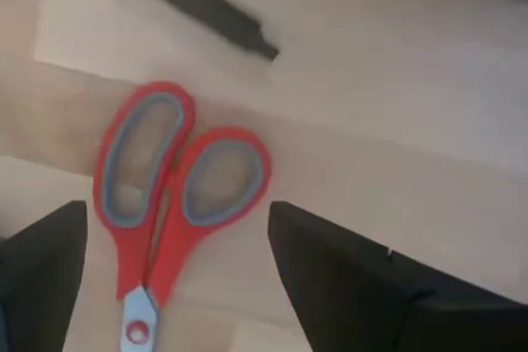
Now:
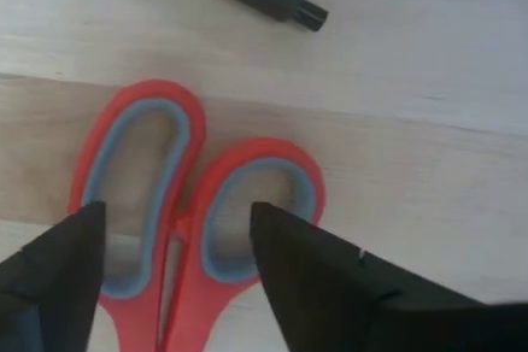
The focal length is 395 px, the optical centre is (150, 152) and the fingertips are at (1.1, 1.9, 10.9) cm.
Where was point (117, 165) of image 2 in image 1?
[132, 137]
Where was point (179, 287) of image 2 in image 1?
[165, 227]
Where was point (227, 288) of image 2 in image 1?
[198, 230]
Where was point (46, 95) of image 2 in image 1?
[91, 85]
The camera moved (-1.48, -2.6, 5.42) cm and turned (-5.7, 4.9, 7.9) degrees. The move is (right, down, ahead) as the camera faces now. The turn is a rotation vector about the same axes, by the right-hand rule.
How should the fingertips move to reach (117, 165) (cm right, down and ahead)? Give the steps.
In image 1: (132, 137)
Lens distortion: small
Corrected for the turn = (132, 137) rotated by (5.7, -4.9, -7.9) degrees = (93, 102)
Shift in y = 102 − 165 = -63 px
Pixels from centre = 102 − 152 = -50 px
Depth = (focal length × move down − pixels from centre × move ahead) / shift = (395 × (-2.6) − (-50) × 5.42) / (-63) = (-1027 − (-271)) / (-63) = -756 / (-63) = 12.0 cm
Right of the camera = (x − centre x) × depth / focal length = (117 − 150) × 12.0 / 395 = -1.0 cm
Down from the camera = (y − centre y) × depth / focal length = (165 − 152) × 12.0 / 395 = 0.4 cm
From the fingertips = (right, down, depth) − fingertips = (-1.0, 0.4, 12.0) − (1.1, 1.9, 10.9) = (-2.1, -1.5, 1.1) cm
Would closing now pinch that exact spot? no
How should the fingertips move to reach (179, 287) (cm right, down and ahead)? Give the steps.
In image 1: (165, 227)
Lens distortion: small
Corrected for the turn = (165, 227) rotated by (5.7, -4.9, -7.9) degrees = (139, 187)
Shift in y = 187 − 287 = -100 px
Pixels from centre = 187 − 152 = 35 px
Depth = (focal length × move down − pixels from centre × move ahead) / shift = (395 × (-2.6) − 35 × 5.42) / (-100) = (-1027 − 189.7) / (-100) = -1216.7 / (-100) = 12.2 cm
Right of the camera = (x − centre x) × depth / focal length = (179 − 150) × 12.2 / 395 = 0.9 cm
Down from the camera = (y − centre y) × depth / focal length = (287 − 152) × 12.2 / 395 = 4.2 cm
From the fingertips = (right, down, depth) − fingertips = (0.9, 4.2, 12.2) − (1.1, 1.9, 10.9) = (-0.2, 2.3, 1.3) cm
Would closing now pinch that exact spot? no
